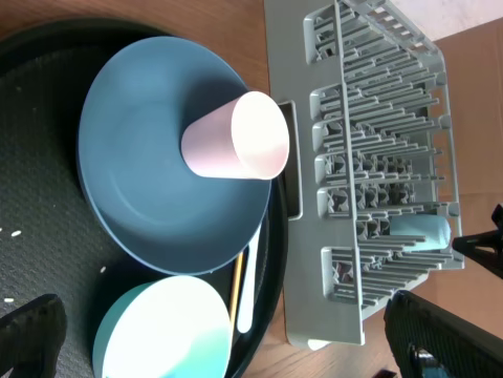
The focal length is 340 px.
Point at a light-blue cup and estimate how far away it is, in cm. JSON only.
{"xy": [165, 329], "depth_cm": 30.6}
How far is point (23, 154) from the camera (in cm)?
24.3
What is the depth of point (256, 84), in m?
0.437
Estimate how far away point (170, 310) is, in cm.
30.2
